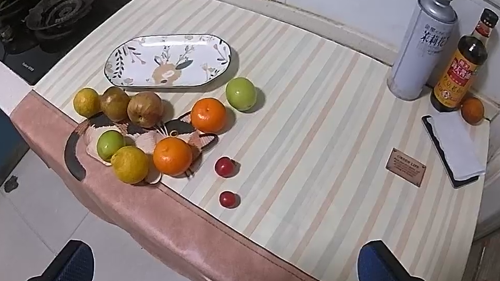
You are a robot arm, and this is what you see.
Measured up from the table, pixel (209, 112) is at 1.8 in.
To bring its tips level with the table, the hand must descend 13.8 in.
